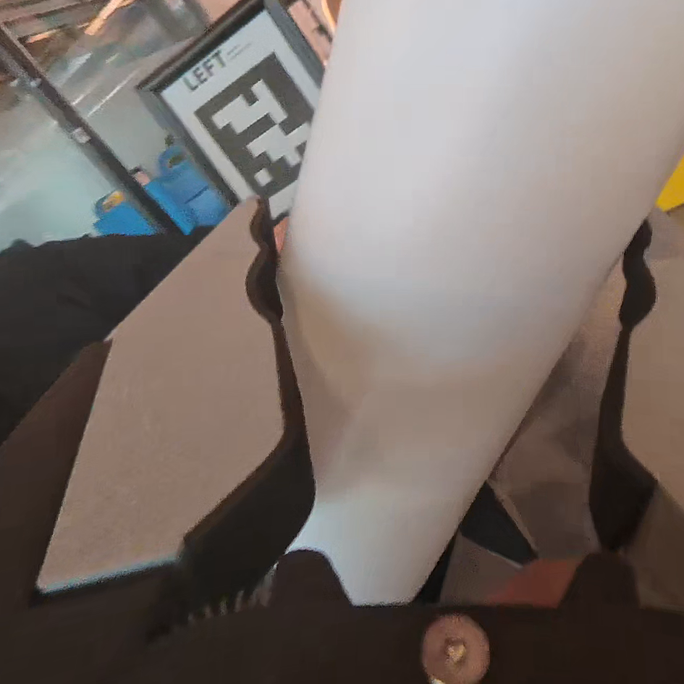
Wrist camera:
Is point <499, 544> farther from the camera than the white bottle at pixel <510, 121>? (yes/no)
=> Yes.
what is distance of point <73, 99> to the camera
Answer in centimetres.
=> ~414.0 cm.
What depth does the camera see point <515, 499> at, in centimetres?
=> ~28.8 cm.
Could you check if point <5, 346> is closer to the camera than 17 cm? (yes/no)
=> No.
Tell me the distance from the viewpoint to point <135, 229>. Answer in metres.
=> ~2.131 m.
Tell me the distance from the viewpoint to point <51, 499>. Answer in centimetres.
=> ~7.7 cm.
